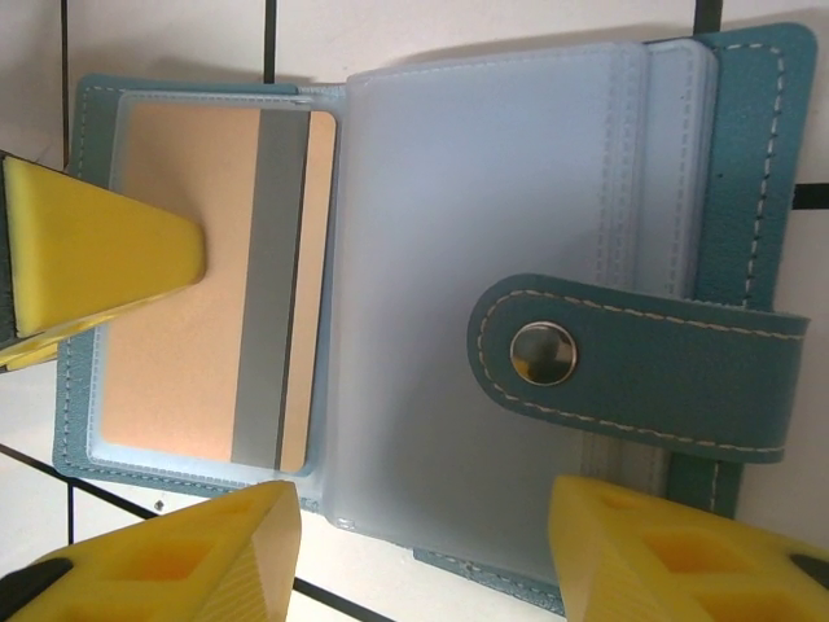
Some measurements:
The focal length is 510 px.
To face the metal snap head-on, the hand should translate 0.7 in to the right and 1.3 in up.
